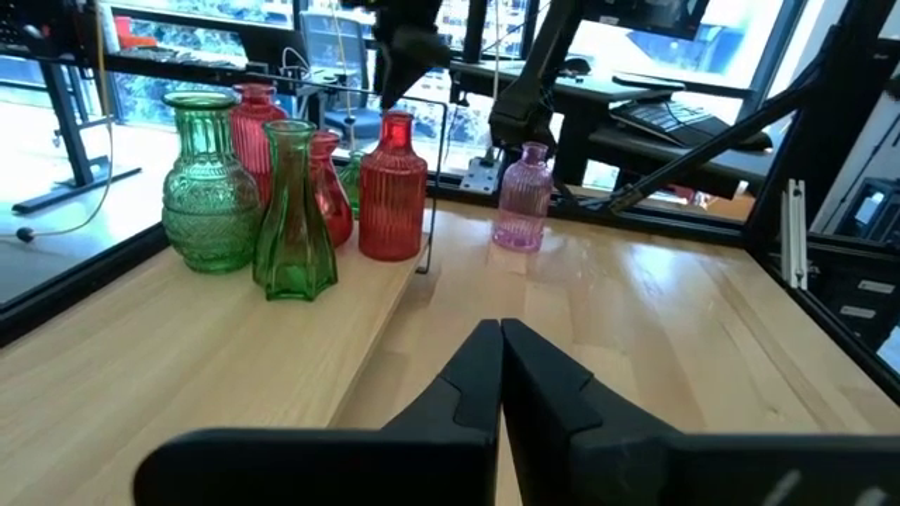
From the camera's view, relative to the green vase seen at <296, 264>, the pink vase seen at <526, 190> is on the right.
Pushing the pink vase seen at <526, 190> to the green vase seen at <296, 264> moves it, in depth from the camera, closer
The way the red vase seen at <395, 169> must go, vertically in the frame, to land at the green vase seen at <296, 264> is down.
